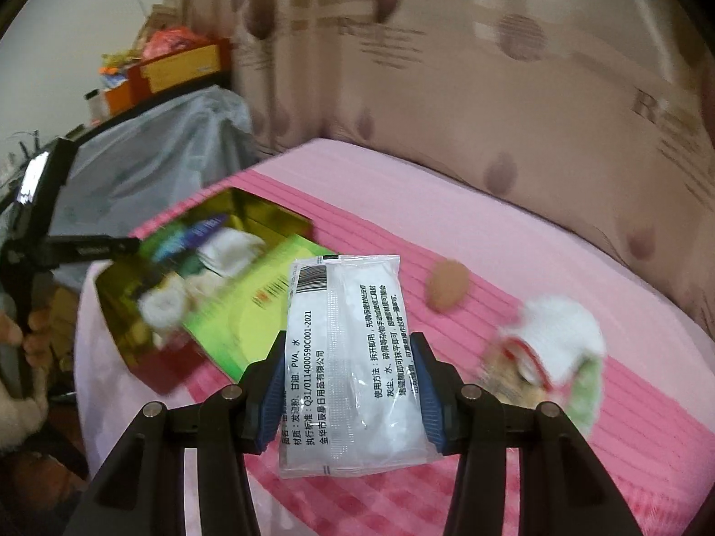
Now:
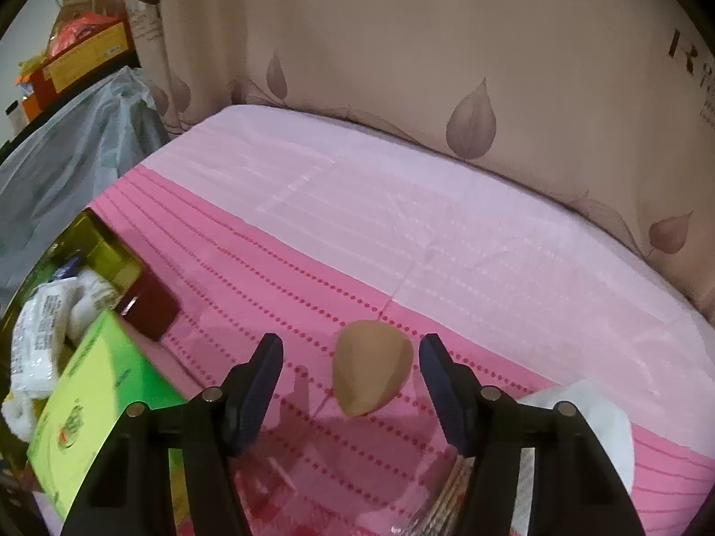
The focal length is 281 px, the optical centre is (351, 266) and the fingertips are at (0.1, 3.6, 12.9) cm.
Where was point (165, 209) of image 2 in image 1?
[289, 201]
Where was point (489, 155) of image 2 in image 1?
[513, 192]
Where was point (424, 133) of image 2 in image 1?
[469, 174]
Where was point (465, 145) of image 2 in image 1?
[497, 185]
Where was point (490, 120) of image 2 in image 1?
[514, 167]
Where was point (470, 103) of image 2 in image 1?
[501, 156]
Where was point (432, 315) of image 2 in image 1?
[480, 274]
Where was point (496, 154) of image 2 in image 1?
[517, 192]
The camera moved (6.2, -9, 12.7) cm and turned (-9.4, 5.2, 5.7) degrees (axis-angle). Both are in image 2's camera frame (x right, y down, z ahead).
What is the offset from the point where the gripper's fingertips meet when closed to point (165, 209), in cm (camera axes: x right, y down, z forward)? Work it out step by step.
Match in image 1: (289, 201)
Lens distortion: too large to triangulate
Depth ≈ 25.7 cm
Right of the camera ≈ -20.7 cm
Down from the camera ≈ -6.3 cm
Offset = (right, down, depth) - fingertips = (-20.7, -6.3, 25.7) - (0.1, 3.6, 12.9) = (-20.8, -9.9, 12.8) cm
Between the fingers? no
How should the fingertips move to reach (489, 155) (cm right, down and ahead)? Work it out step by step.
Match in image 1: (513, 192)
Lens distortion: too large to triangulate
Depth ≈ 26.4 cm
Right of the camera ≈ 15.1 cm
Down from the camera ≈ -12.2 cm
Offset = (right, down, depth) - fingertips = (15.1, -12.2, 26.4) - (0.1, 3.6, 12.9) = (15.0, -15.8, 13.5) cm
Between the fingers? no
